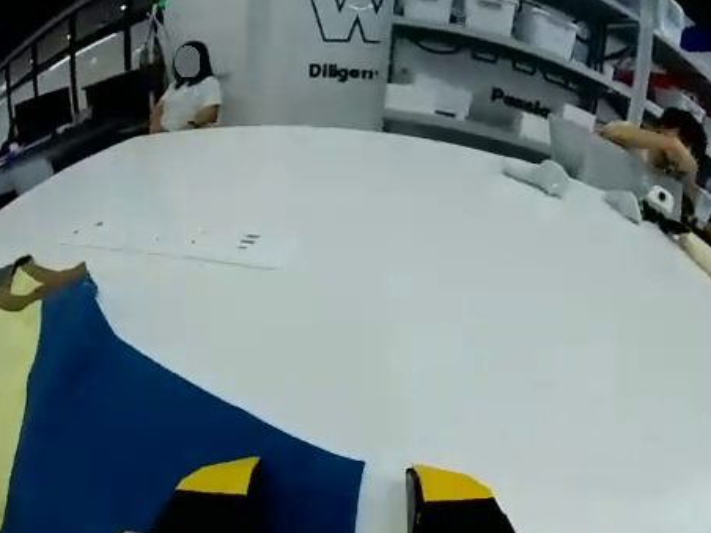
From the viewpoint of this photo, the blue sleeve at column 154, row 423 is 4.8 inches away.
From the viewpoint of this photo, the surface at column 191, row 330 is 7.0 inches away.
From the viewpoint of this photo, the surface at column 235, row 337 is 7.0 inches away.
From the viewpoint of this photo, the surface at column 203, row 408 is 5.3 inches away.
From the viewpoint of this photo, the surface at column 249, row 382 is 6.0 inches away.
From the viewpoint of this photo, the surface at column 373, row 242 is 11.1 inches away.
